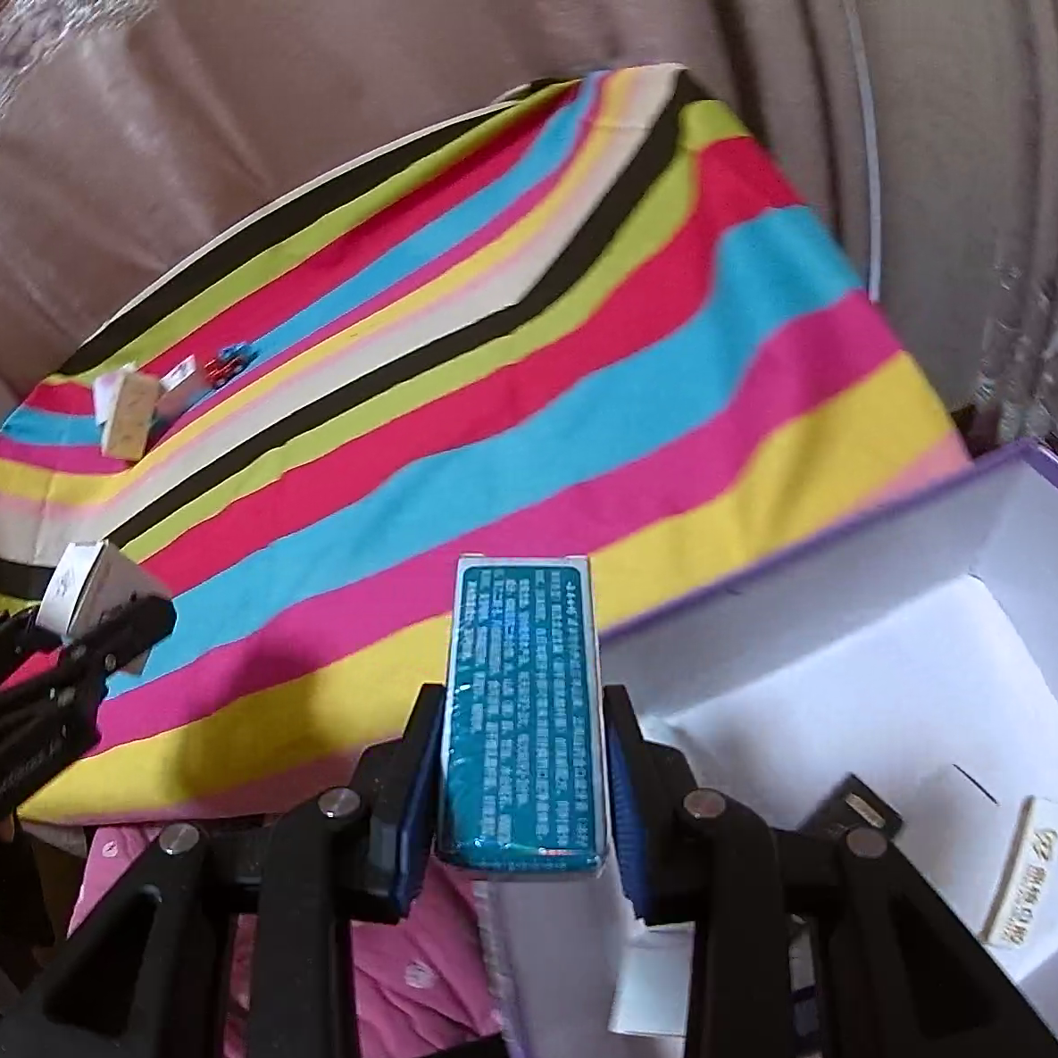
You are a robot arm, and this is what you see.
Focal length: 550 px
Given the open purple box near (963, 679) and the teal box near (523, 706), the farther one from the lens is the open purple box.
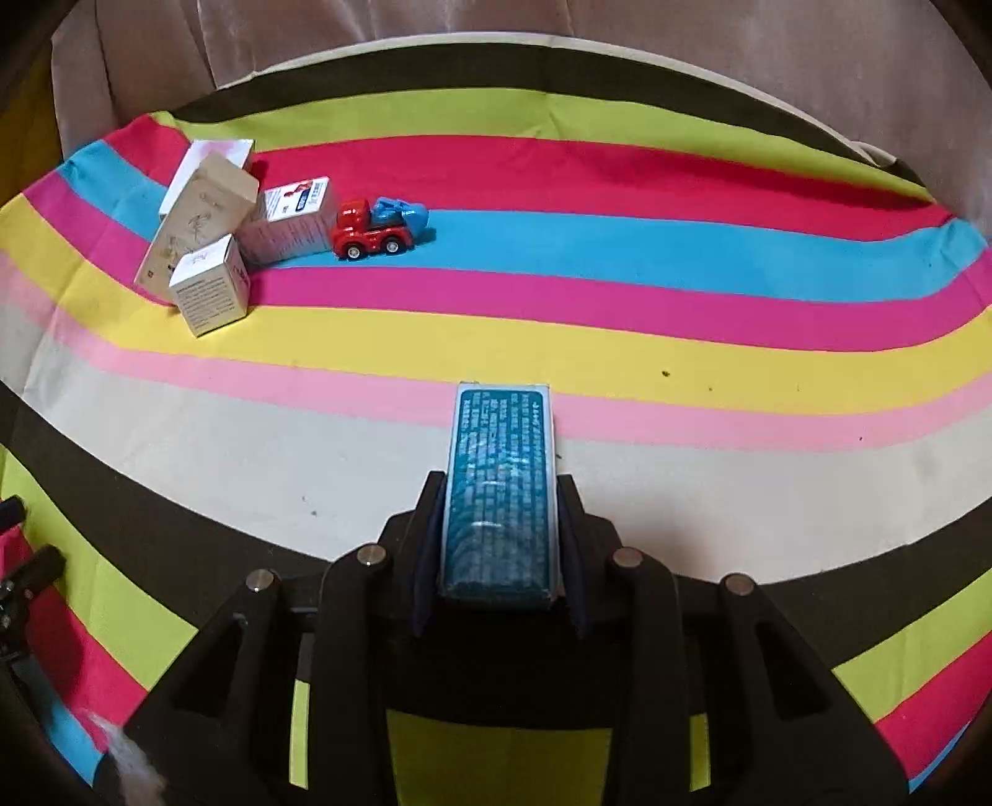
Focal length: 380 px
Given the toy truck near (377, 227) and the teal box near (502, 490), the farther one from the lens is the toy truck.
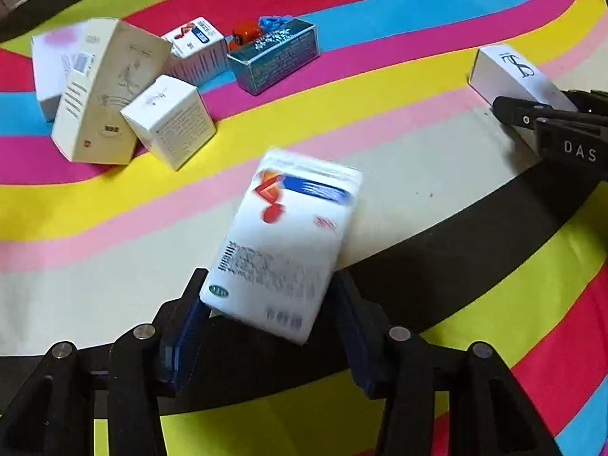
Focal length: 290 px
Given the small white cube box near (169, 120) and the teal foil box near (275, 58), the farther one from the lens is the teal foil box.
